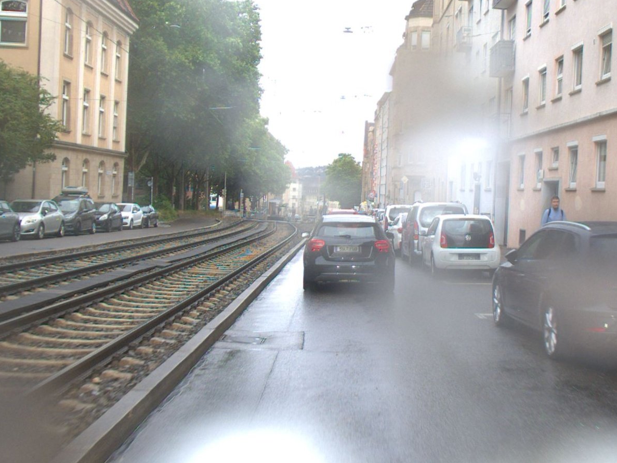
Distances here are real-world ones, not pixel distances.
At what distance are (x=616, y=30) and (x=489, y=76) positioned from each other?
18.3m

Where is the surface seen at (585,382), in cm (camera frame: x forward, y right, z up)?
(799, 267, -139)

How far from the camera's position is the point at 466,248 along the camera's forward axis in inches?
765

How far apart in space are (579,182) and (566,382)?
1674 centimetres

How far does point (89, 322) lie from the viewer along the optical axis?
449 inches

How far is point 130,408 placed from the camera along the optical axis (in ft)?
19.9

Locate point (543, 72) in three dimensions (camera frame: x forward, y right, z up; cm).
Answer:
(2886, 825, 531)

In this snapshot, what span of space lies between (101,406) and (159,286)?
10.1m

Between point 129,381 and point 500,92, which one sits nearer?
point 129,381

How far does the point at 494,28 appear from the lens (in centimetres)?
3832

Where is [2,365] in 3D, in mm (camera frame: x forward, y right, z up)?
(8395, -2958, -1241)

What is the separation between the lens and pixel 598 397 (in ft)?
26.2

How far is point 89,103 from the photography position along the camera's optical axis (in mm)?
55339

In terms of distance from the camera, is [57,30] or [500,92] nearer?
[500,92]

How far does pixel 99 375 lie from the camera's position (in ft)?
25.6

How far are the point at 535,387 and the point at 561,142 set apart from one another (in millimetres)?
19460

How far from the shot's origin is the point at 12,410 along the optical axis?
6.05 m

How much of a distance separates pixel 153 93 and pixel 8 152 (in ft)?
128

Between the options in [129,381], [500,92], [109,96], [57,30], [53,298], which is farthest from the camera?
[109,96]

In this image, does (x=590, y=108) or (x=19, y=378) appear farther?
(x=590, y=108)

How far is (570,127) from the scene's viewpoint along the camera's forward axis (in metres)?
24.9

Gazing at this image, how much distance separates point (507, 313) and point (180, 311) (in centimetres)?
458

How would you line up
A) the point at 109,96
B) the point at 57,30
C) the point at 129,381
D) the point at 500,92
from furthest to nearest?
1. the point at 109,96
2. the point at 57,30
3. the point at 500,92
4. the point at 129,381
